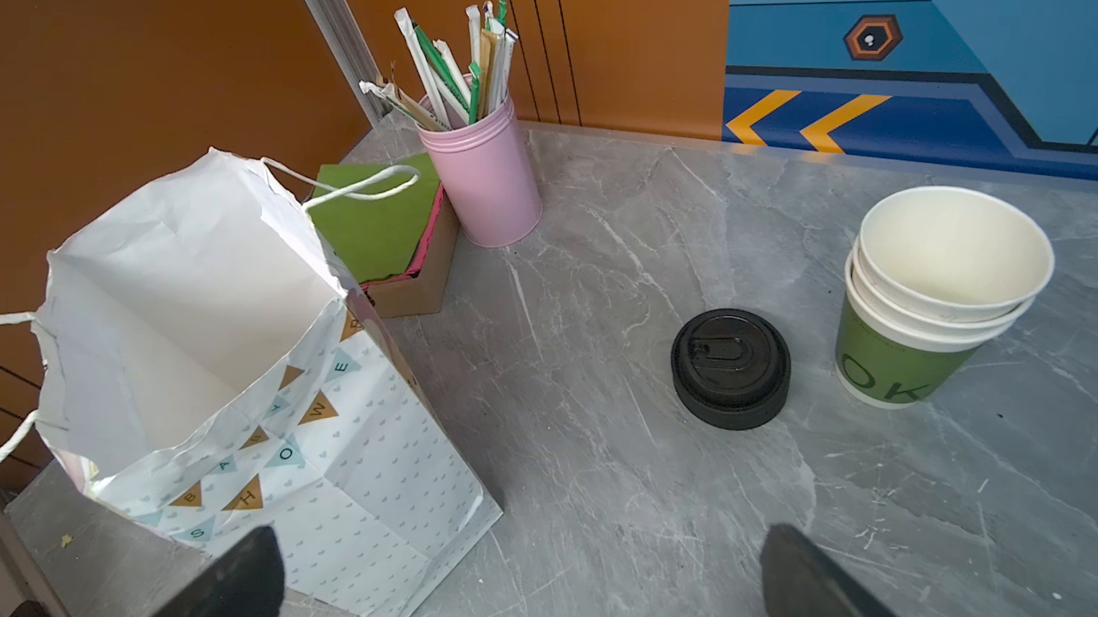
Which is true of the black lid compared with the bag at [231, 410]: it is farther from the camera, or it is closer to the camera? farther
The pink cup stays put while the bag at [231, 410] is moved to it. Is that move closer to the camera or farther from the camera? farther
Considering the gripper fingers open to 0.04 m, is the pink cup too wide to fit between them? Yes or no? yes
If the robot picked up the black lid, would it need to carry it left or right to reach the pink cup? left
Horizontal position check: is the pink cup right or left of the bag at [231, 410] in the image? right
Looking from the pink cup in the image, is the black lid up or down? down
